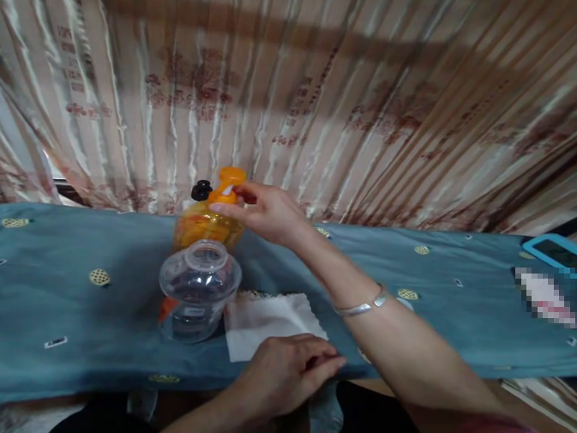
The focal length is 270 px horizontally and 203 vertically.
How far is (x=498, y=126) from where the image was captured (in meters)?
1.060

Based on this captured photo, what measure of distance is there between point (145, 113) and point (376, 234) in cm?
75.0

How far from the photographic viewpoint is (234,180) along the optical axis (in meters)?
0.278

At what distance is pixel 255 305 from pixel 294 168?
0.651 metres

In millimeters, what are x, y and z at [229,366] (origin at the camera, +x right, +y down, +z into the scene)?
(-81, 266, 371)

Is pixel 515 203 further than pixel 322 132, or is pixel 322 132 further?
pixel 515 203

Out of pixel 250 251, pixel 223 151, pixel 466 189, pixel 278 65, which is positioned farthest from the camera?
pixel 466 189

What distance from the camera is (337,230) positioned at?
2.179 feet

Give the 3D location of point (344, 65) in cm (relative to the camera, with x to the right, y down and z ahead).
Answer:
(14.1, -51.4, 71.4)

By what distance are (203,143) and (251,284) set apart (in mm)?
596

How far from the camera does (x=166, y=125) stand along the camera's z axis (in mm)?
735

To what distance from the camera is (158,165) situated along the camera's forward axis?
2.816 ft

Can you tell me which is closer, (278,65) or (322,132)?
(278,65)

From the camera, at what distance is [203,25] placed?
561 millimetres

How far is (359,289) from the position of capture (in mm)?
264

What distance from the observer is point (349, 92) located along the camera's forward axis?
2.612ft

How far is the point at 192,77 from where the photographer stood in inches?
25.25

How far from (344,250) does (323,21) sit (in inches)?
27.15

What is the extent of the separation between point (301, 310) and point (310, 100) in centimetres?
69.8

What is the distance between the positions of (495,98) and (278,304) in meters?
1.060

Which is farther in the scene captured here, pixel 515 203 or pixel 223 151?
pixel 515 203

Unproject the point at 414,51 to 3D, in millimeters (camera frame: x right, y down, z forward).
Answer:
(306, -545, 715)

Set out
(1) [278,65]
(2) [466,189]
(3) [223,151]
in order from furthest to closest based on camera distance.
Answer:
(2) [466,189]
(3) [223,151]
(1) [278,65]
